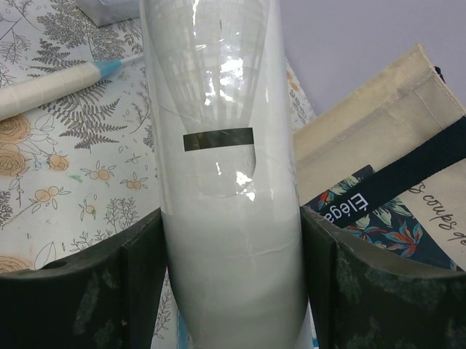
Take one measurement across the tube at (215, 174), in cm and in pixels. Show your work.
Real size ≈ 5.4 cm
Edge pixels: (159, 180), (293, 166)
Size in the image = √((293 - 159)² + (180 - 166)²) = 135 px
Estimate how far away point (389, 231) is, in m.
0.359
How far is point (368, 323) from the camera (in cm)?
6.8
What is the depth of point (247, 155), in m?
0.103
